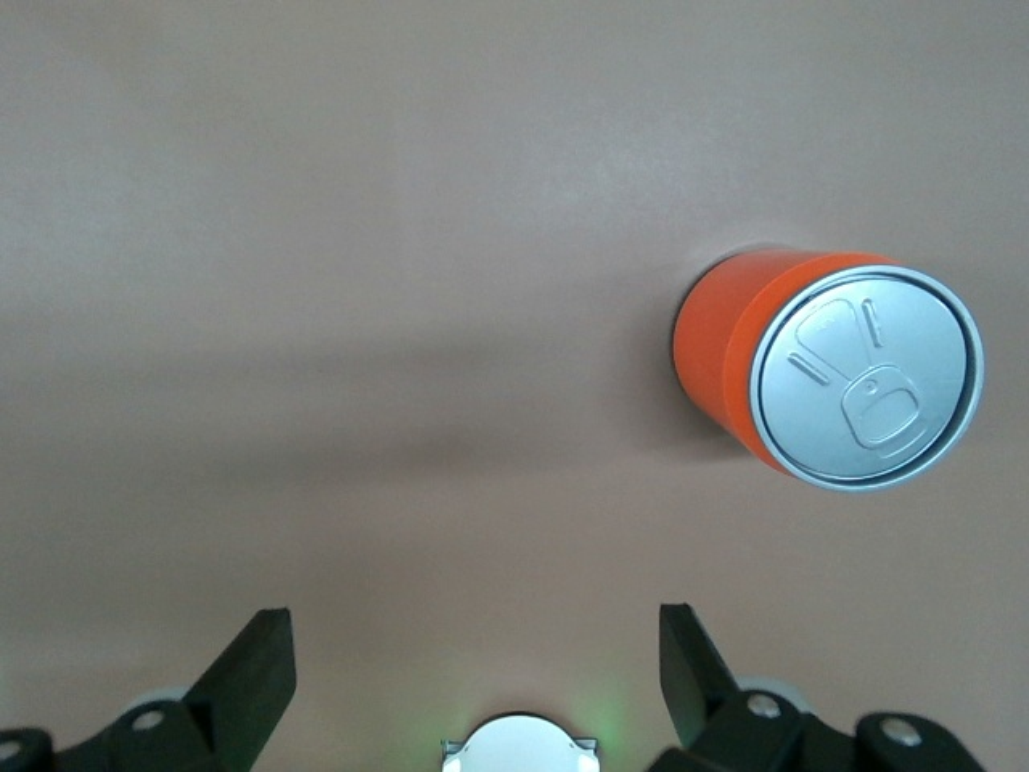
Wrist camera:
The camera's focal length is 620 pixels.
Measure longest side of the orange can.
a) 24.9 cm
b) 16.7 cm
a)
